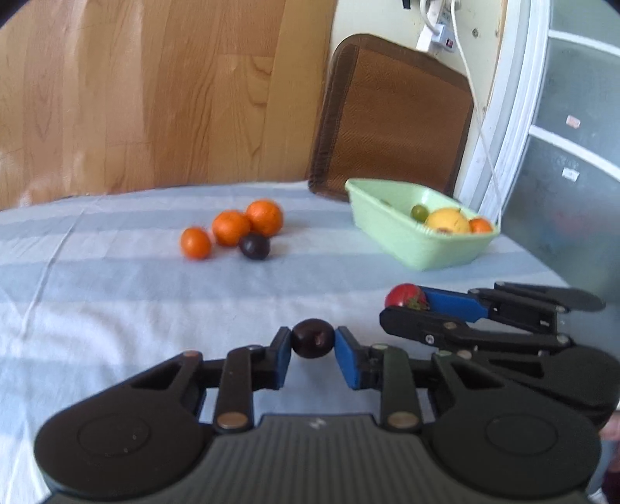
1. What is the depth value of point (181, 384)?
74mm
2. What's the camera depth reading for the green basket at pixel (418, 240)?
277mm
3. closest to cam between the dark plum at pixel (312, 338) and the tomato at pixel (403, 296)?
The dark plum
